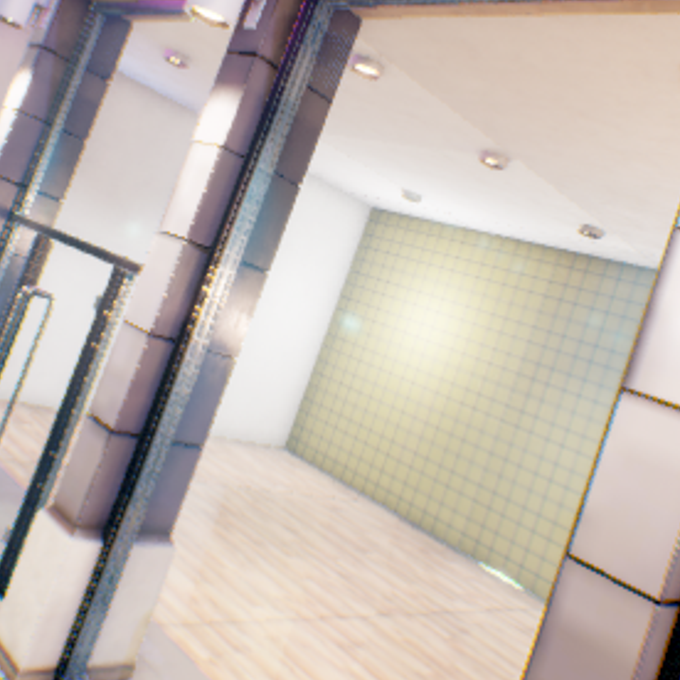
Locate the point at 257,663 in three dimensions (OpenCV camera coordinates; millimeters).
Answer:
(-589, 2190, 5785)

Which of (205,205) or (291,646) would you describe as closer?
(205,205)

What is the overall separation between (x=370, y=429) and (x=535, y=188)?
554 cm

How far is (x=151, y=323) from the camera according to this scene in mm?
4409

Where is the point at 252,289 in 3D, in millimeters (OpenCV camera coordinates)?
(-546, -338, 4827)

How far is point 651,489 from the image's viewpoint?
101 inches

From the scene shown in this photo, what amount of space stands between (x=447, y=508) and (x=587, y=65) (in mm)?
7910

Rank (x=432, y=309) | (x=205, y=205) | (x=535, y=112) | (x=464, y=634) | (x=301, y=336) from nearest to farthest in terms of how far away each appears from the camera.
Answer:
(x=205, y=205), (x=535, y=112), (x=464, y=634), (x=432, y=309), (x=301, y=336)

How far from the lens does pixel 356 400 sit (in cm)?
1294

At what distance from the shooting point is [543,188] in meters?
8.12

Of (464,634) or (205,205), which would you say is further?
(464,634)

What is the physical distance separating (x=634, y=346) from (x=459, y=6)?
7.69 feet

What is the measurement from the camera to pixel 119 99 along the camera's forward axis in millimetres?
9797

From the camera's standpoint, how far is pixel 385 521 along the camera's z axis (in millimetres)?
11340

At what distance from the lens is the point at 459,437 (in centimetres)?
1162

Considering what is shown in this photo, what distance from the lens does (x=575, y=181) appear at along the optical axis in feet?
24.3

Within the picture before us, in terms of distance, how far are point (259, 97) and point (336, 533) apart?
6488mm

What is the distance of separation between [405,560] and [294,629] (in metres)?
3.39

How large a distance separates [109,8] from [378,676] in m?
5.71

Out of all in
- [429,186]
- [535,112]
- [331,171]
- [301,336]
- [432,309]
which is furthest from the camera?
[301,336]

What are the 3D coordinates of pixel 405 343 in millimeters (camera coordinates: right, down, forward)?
(998, -26, 12537)

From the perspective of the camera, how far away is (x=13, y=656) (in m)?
4.48

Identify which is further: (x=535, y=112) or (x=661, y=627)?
(x=535, y=112)
